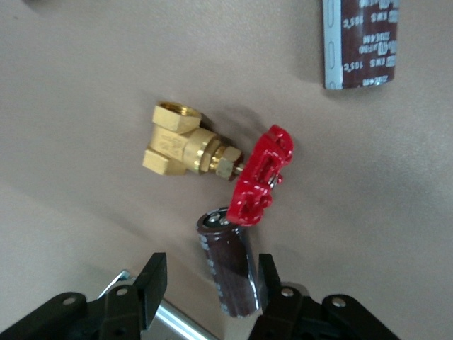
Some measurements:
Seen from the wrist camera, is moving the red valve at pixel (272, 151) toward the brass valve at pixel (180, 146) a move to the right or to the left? Left.
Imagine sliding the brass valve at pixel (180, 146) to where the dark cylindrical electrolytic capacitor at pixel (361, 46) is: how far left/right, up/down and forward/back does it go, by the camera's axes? 77 mm right, 38 mm up, 28 mm back.
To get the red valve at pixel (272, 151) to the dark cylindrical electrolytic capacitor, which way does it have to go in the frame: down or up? Up.
